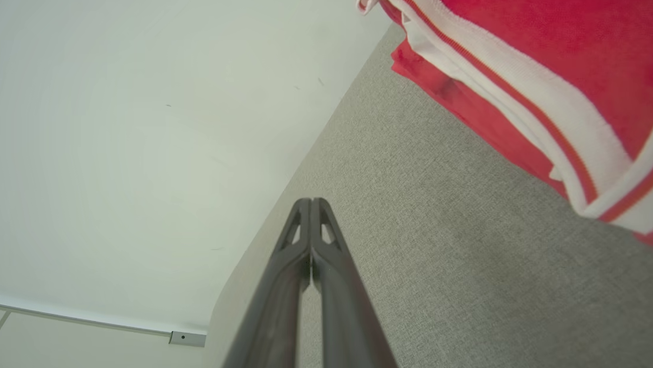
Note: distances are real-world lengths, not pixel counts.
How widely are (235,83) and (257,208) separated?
32.3cm

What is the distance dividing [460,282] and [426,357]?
0.153ft

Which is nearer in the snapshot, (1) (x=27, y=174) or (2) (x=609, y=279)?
(2) (x=609, y=279)

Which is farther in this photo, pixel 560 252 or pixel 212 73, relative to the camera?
pixel 212 73

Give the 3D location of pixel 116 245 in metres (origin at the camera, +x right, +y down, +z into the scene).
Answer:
(-0.563, 0.164, 0.755)

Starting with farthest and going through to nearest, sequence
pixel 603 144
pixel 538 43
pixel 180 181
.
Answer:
pixel 180 181 > pixel 538 43 > pixel 603 144

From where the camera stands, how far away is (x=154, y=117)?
551 mm

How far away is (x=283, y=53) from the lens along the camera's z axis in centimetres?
50.5

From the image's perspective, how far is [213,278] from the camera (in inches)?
35.28

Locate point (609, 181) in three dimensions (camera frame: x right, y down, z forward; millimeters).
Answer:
(86, -1, 86)

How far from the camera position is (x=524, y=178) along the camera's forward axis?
0.473 feet

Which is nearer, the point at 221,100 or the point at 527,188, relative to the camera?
the point at 527,188

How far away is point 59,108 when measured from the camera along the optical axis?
1.692 feet

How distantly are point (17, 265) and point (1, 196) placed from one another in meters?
0.254

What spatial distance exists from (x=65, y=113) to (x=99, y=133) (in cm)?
6.6

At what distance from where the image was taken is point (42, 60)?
460mm

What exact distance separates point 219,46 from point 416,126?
0.413 meters

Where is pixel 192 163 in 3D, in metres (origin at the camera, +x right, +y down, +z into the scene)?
(-0.294, -0.045, 0.627)

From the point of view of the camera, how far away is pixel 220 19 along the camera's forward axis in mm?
460

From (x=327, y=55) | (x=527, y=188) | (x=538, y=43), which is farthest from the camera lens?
(x=327, y=55)

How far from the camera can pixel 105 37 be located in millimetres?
453

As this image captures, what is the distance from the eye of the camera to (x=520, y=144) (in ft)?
0.408

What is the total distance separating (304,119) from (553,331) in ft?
1.733
